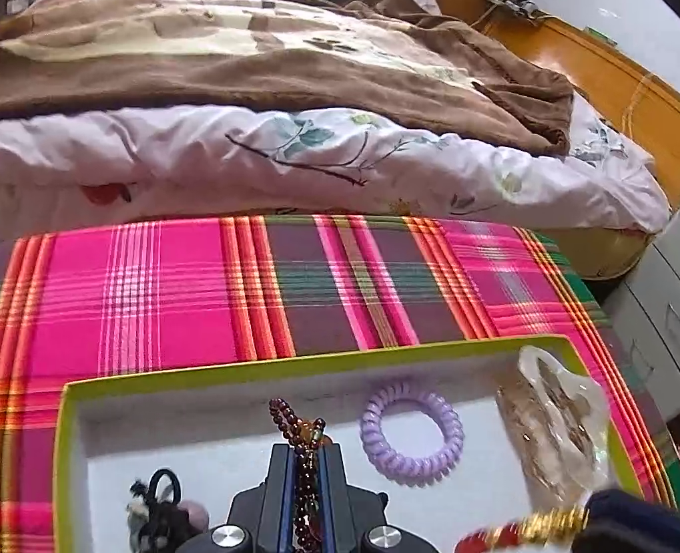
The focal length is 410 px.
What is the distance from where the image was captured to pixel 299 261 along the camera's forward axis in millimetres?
260

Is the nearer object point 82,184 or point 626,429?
point 626,429

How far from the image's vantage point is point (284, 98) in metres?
0.56

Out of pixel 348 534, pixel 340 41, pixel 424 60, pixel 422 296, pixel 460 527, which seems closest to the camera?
pixel 348 534

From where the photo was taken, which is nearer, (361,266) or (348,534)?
(348,534)

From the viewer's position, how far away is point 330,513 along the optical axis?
0.260 feet

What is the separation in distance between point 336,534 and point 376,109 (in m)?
0.66

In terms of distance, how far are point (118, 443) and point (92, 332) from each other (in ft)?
0.22

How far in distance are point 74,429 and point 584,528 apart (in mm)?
183

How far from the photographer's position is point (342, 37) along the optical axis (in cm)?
103.8

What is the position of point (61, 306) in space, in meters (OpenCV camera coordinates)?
(-0.153, 0.011, 0.189)

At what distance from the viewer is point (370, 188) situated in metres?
0.56

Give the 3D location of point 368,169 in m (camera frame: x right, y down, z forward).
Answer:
(0.040, -0.146, 0.545)

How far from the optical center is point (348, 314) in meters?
0.24

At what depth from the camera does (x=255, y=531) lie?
0.07 m

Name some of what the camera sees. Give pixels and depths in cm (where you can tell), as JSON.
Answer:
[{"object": "bed", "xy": [207, 81], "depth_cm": 55.9}, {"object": "dark red bead bracelet", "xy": [297, 423]}, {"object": "black hair tie", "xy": [159, 493]}, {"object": "white tray", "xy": [73, 408], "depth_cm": 13.1}, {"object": "plaid cloth", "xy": [154, 296], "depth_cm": 21.1}]

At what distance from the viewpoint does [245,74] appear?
2.020 ft

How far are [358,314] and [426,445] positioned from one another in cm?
8.7
